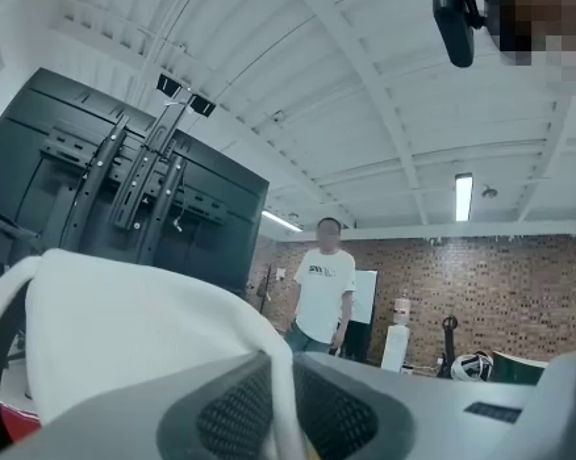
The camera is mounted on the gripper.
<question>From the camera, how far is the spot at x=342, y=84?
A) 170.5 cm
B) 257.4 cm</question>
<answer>A</answer>
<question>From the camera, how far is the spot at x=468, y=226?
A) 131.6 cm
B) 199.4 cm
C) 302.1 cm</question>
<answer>C</answer>
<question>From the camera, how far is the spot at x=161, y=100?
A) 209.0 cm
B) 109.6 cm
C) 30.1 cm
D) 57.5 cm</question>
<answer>A</answer>
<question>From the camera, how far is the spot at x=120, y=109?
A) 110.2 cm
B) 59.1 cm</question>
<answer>B</answer>
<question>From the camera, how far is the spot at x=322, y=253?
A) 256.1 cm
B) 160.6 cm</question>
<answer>B</answer>
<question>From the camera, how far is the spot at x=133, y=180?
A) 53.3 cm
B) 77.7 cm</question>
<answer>A</answer>
